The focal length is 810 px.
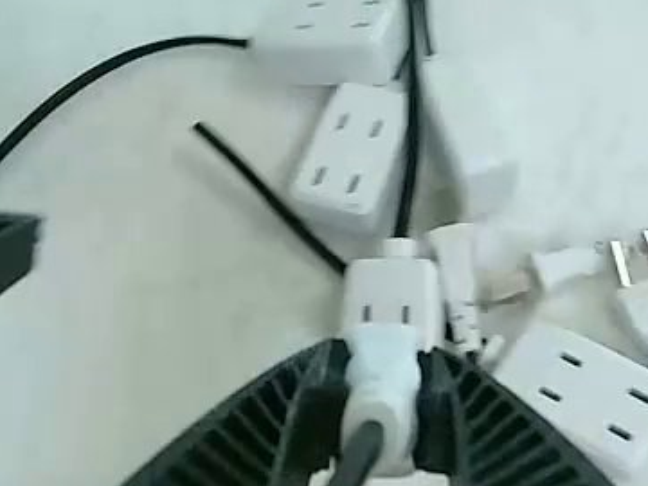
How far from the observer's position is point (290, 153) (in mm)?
294

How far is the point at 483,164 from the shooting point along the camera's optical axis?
24.4 centimetres

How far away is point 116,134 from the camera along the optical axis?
0.311 meters

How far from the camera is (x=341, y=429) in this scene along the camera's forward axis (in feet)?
0.400

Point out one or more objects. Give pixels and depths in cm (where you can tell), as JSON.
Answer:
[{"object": "white plug", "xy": [378, 400], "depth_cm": 11.7}, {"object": "end socket", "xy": [386, 290], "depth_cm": 24.4}, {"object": "black cords", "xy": [90, 78]}]

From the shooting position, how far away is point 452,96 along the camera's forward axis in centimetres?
25.5

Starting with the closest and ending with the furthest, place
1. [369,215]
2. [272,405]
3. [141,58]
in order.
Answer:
[272,405], [369,215], [141,58]

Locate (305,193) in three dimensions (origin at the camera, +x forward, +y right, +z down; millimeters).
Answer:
(262, -6, -16)

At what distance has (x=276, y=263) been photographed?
0.912 ft

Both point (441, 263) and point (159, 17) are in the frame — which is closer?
point (441, 263)

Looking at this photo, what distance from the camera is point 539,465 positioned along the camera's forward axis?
99 millimetres

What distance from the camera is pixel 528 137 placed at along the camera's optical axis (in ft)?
0.916

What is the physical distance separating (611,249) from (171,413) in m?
0.151

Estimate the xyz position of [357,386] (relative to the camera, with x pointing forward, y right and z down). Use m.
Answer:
(0.122, 0.005, 0.022)

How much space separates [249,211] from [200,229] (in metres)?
0.018

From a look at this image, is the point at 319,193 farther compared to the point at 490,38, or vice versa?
the point at 490,38

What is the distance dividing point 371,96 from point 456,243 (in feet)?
0.189

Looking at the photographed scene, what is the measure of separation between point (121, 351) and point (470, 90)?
14.2 cm
